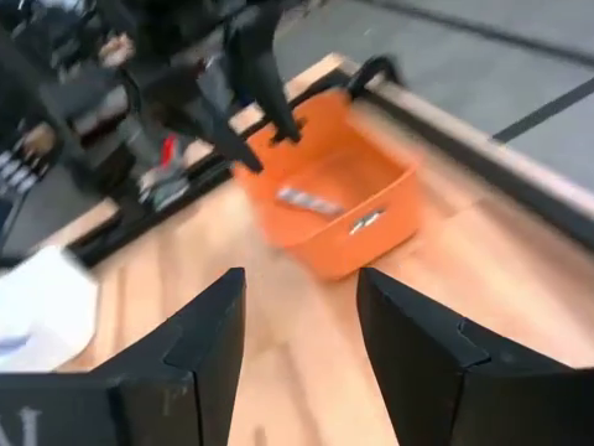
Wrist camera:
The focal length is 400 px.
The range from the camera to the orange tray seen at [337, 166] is 48.8 centimetres.
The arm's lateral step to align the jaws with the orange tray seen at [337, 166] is 6.8 centimetres to the right.
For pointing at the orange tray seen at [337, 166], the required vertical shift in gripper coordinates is down.
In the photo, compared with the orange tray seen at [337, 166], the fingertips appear lower.
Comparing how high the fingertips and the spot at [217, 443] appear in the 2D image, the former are higher.
